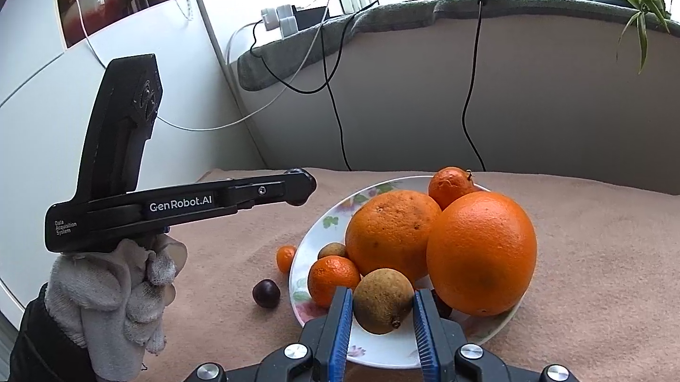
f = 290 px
In the robot's view, is the brown fruit at pixel (383,296) narrower than 1 cm? -> no
Looking from the flowered plate at pixel (394,352) in the image, is the tiny orange fruit at pixel (329,273) up or down? -> up
Seen from the camera, does the tiny orange fruit at pixel (329,273) appear farther or closer than the brown fruit at pixel (383,296)? -> farther
The flowered plate at pixel (394,352) needs to end up where the brown fruit at pixel (383,296) is; how far left/right, up/down and forward/back should it go by the camera's axes? -> left by 0.7 cm / up by 4.5 cm / back by 4.1 cm
